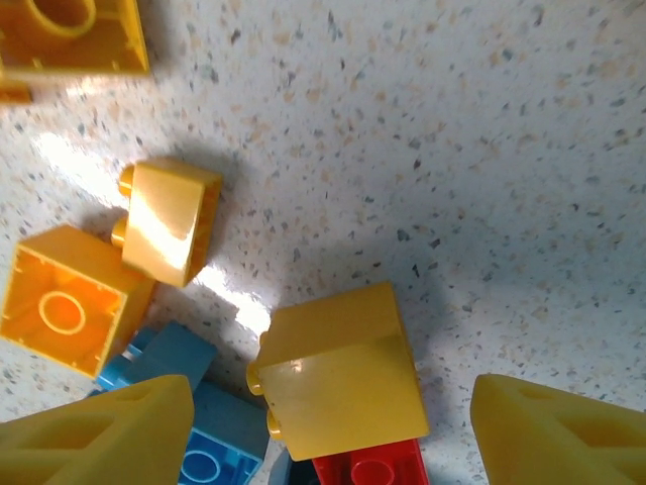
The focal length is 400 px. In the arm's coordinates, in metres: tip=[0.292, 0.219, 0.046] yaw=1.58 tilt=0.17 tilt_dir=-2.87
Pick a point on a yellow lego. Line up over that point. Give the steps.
Yellow lego: pixel (333, 369)
Where the gripper would land: (331, 370)
Gap right in the image ~ 0.000 m
Gap up in the image ~ 0.001 m
Image right, in the arm's axes = (cos(yaw), sin(yaw)) = (cos(1.58), sin(1.58)) = (-0.009, 1.000)
Image up, in the arm's axes = (-sin(yaw), cos(yaw)) = (-1.000, -0.009)
Move = gap right * image right + gap up * image up = 0.000 * (-0.009, 1.000) + 0.001 * (-1.000, -0.009) = (-0.001, 0.000) m
Goal = tip + move = (0.292, 0.219) + (-0.001, 0.000) = (0.291, 0.219) m
Distance to move = sqrt((-0.001)**2 + 0.000**2) = 0.001 m
Already lined up (within 0.02 m)? 0.001 < 0.02, so yes
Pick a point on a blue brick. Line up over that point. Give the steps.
Blue brick: pixel (174, 351)
Where the gripper would land: (331, 370)
Gap right in the image ~ -0.050 m
Gap up in the image ~ -0.006 m, after correcting for the viewing angle (in raw pixels, the point is above the landing spot)
Image right, in the arm's axes = (cos(yaw), sin(yaw)) = (cos(1.58), sin(1.58)) = (-0.009, 1.000)
Image up, in the arm's axes = (-sin(yaw), cos(yaw)) = (-1.000, -0.009)
Move = gap right * image right + gap up * image up = -0.050 * (-0.009, 1.000) + (-0.006) * (-1.000, -0.009) = (0.006, -0.050) m
Goal = tip + move = (0.292, 0.219) + (0.006, -0.050) = (0.298, 0.169) m
Distance to move = sqrt(0.006**2 + (-0.050)**2) = 0.050 m
Already lined up (within 0.02 m)? 0.050 >= 0.02, so no
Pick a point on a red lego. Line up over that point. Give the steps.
Red lego: pixel (396, 464)
Where the gripper would land: (331, 370)
Gap right in the image ~ 0.019 m
Gap up in the image ~ -0.038 m
Image right, in the arm's axes = (cos(yaw), sin(yaw)) = (cos(1.58), sin(1.58)) = (-0.009, 1.000)
Image up, in the arm's axes = (-sin(yaw), cos(yaw)) = (-1.000, -0.009)
Move = gap right * image right + gap up * image up = 0.019 * (-0.009, 1.000) + (-0.038) * (-1.000, -0.009) = (0.038, 0.019) m
Goal = tip + move = (0.292, 0.219) + (0.038, 0.019) = (0.330, 0.238) m
Distance to move = sqrt(0.038**2 + 0.019**2) = 0.042 m
Already lined up (within 0.02 m)? 0.042 >= 0.02, so no
